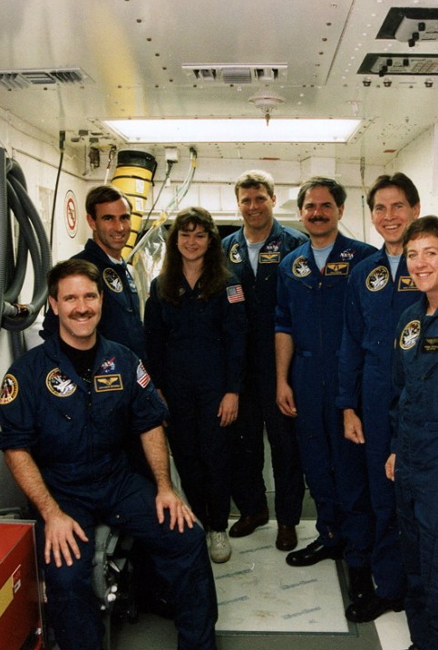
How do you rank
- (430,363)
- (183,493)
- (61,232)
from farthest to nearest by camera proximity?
(61,232) > (183,493) > (430,363)

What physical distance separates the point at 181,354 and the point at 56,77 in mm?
1340

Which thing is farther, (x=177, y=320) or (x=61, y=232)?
(x=61, y=232)

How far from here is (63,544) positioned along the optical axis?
2069mm

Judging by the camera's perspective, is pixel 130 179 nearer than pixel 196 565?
No

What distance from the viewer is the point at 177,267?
9.86 ft

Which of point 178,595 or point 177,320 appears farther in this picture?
point 177,320

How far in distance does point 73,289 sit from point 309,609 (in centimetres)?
178

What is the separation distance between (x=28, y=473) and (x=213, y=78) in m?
1.76

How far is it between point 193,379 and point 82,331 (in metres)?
0.82

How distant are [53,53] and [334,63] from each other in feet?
3.51

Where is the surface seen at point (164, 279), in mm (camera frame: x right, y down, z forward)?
(-268, -222, 3009)

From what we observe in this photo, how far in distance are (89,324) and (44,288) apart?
889 mm

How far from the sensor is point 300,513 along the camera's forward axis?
10.8 ft

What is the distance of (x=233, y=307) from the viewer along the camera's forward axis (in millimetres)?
3044

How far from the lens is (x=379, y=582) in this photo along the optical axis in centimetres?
258

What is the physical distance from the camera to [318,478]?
2.92 meters

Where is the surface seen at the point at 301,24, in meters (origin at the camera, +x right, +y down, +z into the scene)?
(0.27, -0.99, 2.03)

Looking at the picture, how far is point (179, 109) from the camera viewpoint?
312 cm

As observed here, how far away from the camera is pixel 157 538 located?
2.26 meters

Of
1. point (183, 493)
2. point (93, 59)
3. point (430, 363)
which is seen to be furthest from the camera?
point (183, 493)

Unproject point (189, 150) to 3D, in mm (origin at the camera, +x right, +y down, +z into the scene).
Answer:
(-215, -1274, 4496)

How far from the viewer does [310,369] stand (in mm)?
2858
